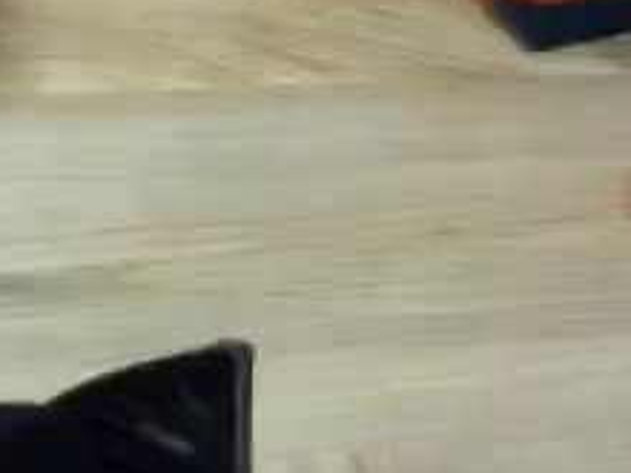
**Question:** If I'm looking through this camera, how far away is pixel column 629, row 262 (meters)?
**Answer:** 0.500 m

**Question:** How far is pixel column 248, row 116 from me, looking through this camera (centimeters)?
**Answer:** 51.2 cm

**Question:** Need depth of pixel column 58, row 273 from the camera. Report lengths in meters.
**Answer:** 0.468 m

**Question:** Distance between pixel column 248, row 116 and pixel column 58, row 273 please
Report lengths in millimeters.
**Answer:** 121 mm

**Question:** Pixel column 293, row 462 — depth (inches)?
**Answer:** 17.5 in

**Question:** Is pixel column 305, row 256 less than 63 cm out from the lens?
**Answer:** yes

